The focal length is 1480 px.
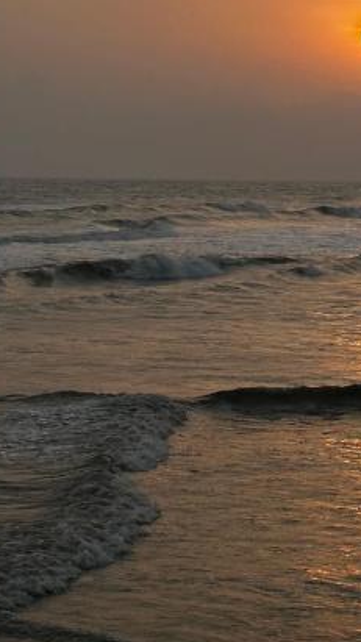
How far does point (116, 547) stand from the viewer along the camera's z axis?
11.4 metres

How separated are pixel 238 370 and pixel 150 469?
700cm

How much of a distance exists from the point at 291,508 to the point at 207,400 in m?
5.94

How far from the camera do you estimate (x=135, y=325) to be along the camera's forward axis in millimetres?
28740

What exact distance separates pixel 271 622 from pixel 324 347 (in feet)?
50.7

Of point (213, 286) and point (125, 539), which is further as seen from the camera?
point (213, 286)

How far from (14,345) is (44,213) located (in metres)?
50.9

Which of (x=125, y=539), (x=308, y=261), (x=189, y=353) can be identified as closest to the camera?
(x=125, y=539)

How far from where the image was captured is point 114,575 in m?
10.8

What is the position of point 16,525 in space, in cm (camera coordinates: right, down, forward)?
(-131, 163, 1194)

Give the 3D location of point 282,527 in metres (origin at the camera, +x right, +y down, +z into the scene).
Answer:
(0.83, 1.67, 12.04)

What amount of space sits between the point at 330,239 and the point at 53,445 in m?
44.6

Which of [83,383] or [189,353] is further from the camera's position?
[189,353]

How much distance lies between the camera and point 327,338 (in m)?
26.5

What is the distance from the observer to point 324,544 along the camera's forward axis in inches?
454

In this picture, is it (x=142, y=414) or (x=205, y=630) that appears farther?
(x=142, y=414)

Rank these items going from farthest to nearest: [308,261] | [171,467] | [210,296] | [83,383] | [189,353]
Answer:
1. [308,261]
2. [210,296]
3. [189,353]
4. [83,383]
5. [171,467]

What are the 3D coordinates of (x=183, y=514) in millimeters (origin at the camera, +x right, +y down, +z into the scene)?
(29, 1639, 12609)

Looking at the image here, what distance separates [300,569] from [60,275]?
1161 inches

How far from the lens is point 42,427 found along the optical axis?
16640 mm

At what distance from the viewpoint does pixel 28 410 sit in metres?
17.8

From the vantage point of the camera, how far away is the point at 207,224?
71065 mm

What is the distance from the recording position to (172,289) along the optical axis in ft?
122
